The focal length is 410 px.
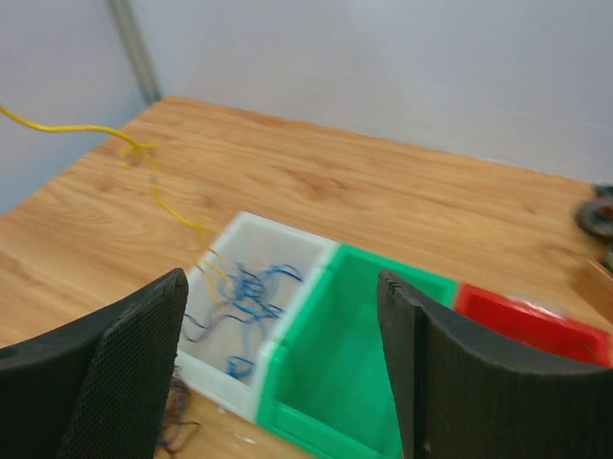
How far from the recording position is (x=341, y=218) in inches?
22.00

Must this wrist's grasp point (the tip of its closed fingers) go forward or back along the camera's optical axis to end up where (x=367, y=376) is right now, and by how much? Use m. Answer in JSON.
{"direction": "forward", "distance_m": 0.252}

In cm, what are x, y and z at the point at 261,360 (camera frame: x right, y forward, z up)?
(-3.7, 34.4, -10.9)

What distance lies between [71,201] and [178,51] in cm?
34.1

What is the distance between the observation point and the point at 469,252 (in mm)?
502

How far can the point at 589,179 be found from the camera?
569 millimetres

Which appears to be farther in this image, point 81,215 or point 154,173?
point 154,173

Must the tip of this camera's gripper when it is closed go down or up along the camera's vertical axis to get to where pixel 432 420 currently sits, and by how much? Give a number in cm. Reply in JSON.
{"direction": "down", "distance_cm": 2.3}

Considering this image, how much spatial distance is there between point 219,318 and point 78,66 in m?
0.549

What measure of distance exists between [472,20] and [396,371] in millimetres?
520

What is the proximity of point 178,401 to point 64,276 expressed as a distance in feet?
0.835

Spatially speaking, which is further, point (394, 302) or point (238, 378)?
point (238, 378)

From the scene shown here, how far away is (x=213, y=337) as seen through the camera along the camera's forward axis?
0.440 m

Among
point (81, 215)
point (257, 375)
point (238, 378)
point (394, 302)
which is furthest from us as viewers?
point (81, 215)

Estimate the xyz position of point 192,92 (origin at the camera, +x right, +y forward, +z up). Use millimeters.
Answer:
(-229, 816, 275)

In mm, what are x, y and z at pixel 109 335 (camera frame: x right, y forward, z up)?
(-42, 88, -23)

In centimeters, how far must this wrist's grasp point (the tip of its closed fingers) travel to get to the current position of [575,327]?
30.5

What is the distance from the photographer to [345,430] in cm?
36.8

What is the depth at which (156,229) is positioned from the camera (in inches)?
22.49

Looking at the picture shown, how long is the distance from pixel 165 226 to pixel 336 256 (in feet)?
0.930

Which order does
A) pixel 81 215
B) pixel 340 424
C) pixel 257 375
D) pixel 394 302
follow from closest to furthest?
pixel 394 302 → pixel 257 375 → pixel 340 424 → pixel 81 215

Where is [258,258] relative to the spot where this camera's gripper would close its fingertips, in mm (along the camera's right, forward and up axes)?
(-49, 342, -16)

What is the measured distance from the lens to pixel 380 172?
62.2cm

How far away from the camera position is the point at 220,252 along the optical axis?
43.5 cm

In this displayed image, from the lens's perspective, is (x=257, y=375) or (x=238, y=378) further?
(x=238, y=378)

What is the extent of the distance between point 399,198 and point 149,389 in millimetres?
506

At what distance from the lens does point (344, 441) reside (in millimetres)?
322
